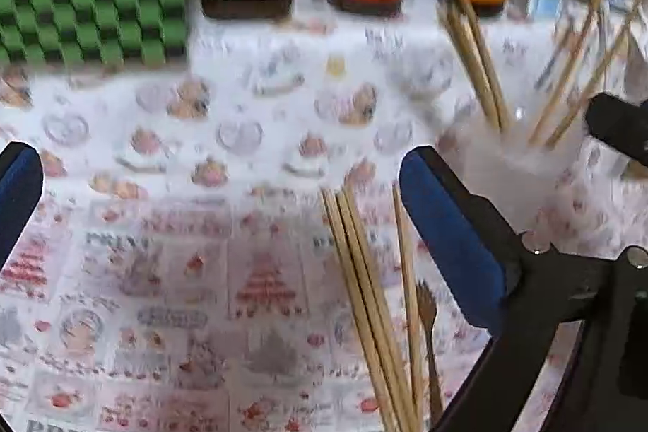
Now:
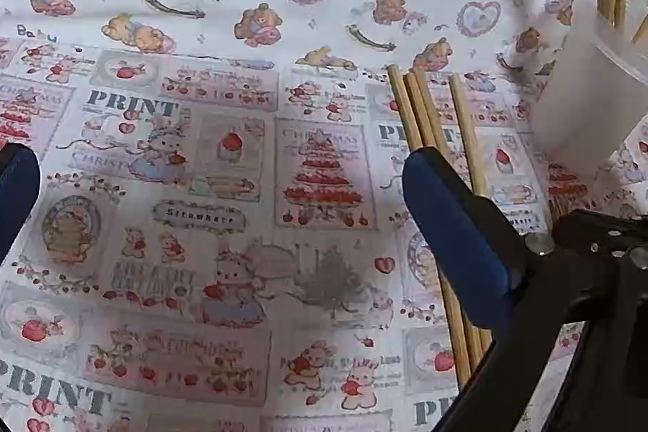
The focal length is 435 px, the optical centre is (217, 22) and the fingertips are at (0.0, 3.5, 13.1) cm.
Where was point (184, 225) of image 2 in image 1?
[162, 324]
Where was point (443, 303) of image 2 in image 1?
[366, 364]
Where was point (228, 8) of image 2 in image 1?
[183, 164]
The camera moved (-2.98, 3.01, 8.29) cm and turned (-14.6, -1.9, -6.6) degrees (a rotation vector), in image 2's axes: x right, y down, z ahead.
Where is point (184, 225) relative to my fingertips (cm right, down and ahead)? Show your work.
In image 1: (162, 324)
Lens distortion: too large to triangulate
Estimated depth ≈ 18.8 cm
Right of the camera ≈ -1.5 cm
Down from the camera ≈ 9.5 cm
From the fingertips = (right, down, depth) − fingertips = (-1.5, 9.5, 18.8) − (0.0, 3.5, 13.1) = (-1.5, 6.0, 5.7) cm
Between the fingers? no
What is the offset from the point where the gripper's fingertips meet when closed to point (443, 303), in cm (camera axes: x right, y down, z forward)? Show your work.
In image 1: (366, 364)
Lens distortion: too large to triangulate
Estimated depth ≈ 15.1 cm
Right of the camera ≈ 10.5 cm
Down from the camera ≈ 13.1 cm
From the fingertips = (right, down, depth) − fingertips = (10.5, 13.1, 15.1) − (0.0, 3.5, 13.1) = (10.5, 9.6, 2.0) cm
Between the fingers? no
